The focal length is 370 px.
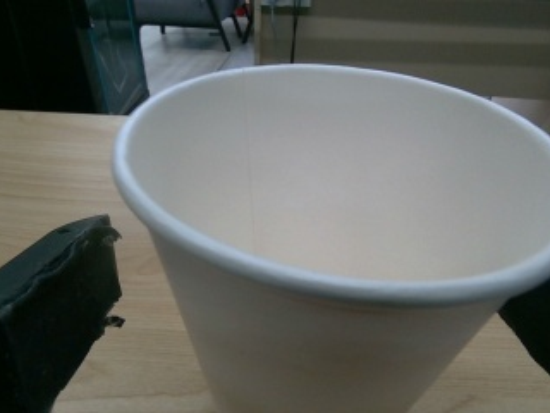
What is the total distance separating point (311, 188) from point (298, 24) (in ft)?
4.453

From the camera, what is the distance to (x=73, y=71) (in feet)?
4.188

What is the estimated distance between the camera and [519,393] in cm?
14.6

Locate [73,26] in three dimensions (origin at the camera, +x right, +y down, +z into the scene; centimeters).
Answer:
(-66.2, -58.9, 120.3)

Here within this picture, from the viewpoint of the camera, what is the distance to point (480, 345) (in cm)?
16.2

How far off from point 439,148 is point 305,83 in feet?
0.133

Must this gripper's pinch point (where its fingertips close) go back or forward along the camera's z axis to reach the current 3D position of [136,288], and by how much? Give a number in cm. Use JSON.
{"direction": "forward", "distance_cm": 7.0}

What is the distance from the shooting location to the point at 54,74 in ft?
4.156

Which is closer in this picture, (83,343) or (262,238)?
(83,343)

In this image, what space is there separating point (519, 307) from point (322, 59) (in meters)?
1.418

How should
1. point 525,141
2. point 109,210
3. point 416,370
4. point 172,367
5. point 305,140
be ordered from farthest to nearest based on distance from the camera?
point 109,210, point 172,367, point 305,140, point 525,141, point 416,370

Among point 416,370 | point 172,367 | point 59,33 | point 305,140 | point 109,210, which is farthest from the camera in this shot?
point 59,33

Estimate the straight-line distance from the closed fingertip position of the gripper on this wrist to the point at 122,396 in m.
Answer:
0.096

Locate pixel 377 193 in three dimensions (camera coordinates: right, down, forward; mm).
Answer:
(29, -4, 108)

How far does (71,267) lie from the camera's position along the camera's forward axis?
65mm

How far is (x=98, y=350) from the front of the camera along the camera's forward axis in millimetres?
154

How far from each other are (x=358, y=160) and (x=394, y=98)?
20mm

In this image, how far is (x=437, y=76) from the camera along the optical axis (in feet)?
4.537

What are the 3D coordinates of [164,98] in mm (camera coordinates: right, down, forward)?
(-24, -24, 82)

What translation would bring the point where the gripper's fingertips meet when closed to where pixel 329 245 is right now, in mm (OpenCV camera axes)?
(11, 6, 10)

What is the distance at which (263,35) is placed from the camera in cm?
134.2

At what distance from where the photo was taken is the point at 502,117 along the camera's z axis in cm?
8.6

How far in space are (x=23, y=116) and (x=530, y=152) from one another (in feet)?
1.326

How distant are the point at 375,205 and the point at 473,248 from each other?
0.032m

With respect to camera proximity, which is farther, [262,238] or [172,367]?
[172,367]

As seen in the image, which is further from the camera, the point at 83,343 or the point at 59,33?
the point at 59,33

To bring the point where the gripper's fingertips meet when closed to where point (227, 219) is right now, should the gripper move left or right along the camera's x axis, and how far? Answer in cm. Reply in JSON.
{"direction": "left", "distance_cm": 2.0}
